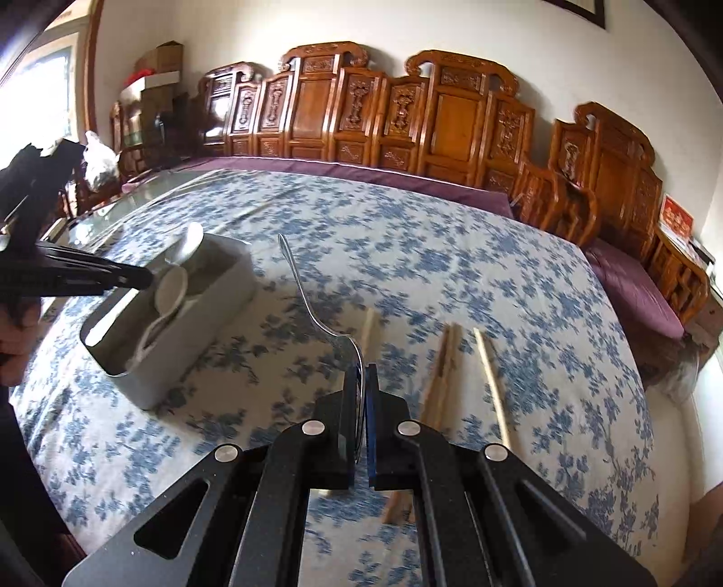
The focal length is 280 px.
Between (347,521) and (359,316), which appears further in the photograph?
(359,316)

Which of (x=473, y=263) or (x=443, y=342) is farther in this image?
(x=473, y=263)

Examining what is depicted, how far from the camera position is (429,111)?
982 mm

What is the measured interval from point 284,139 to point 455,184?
902 millimetres

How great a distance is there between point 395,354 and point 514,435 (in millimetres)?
135

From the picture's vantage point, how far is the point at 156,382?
7.13 inches

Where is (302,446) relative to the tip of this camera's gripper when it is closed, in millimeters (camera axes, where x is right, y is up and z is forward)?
(-17, -2, -61)

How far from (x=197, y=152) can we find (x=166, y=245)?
62.85 inches

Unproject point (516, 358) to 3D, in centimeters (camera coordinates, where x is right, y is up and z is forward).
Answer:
(16.8, -5.8, 26.1)

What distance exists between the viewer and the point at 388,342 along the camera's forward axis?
10.62 inches

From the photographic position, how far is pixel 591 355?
0.26 meters

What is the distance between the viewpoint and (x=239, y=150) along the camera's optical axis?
1.35m

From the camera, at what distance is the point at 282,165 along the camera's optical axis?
1.14 m

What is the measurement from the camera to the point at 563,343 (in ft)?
0.91

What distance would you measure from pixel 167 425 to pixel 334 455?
7.82 inches

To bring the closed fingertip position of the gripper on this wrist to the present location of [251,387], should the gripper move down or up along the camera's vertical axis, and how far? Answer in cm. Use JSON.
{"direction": "down", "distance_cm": 3.4}

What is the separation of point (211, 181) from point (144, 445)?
700 millimetres

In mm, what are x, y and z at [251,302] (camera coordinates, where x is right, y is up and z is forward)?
(-123, 3, 298)

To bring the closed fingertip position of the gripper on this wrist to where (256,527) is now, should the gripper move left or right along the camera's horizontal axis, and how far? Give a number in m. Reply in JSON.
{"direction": "left", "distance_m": 0.022}

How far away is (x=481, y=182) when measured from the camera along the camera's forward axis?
105.1cm

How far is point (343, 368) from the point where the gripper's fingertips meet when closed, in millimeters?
117

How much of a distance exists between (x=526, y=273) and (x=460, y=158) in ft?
2.92

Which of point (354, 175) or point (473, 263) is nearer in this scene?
point (473, 263)

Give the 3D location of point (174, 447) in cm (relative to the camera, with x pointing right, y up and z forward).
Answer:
(-15.0, -11.5, 16.5)

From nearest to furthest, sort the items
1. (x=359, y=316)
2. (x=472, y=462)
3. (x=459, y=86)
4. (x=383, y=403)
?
(x=472, y=462) → (x=383, y=403) → (x=359, y=316) → (x=459, y=86)

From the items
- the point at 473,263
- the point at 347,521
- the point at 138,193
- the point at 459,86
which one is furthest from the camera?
the point at 459,86

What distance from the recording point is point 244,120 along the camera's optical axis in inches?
49.57
